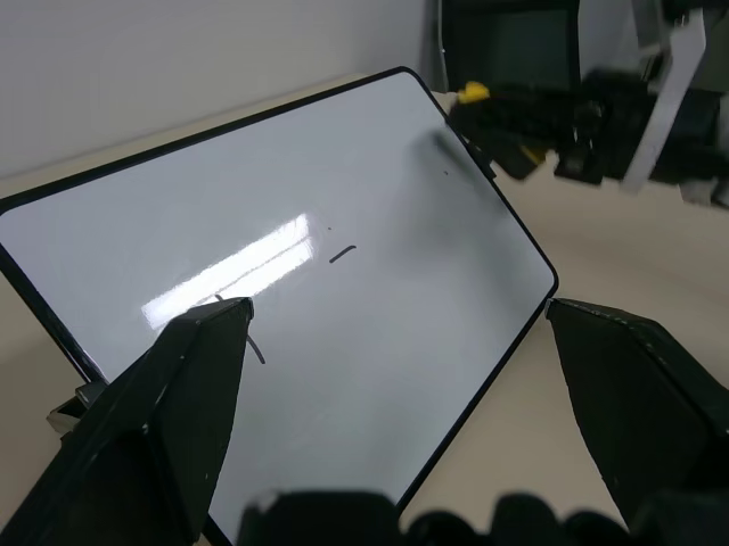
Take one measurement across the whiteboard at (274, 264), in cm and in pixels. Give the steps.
Physical span ≈ 19.5 cm
Edge pixels: (185, 139), (423, 474)
Span in the image = √((423 - 185)² + (474 - 139)²) = 411 px
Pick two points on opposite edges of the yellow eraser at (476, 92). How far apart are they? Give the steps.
Physical span ≈ 1.8 cm
Edge pixels: (459, 92), (489, 92)
Span in the image = 489 - 459 = 30 px
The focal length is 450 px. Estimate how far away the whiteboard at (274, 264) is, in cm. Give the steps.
Distance = focal length × physical span / span in the image = 450 × 19.5 / 411 = 21.4 cm
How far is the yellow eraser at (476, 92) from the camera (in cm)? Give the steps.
Distance = focal length × physical span / span in the image = 450 × 1.8 / 30 = 27.0 cm
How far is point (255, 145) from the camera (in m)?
0.228
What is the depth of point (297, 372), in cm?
19.9
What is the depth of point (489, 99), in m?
0.261
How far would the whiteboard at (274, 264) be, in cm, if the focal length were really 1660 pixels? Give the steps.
Distance = focal length × physical span / span in the image = 1660 × 19.5 / 411 = 78.8 cm
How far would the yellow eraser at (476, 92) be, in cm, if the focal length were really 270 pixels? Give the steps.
Distance = focal length × physical span / span in the image = 270 × 1.8 / 30 = 16.2 cm
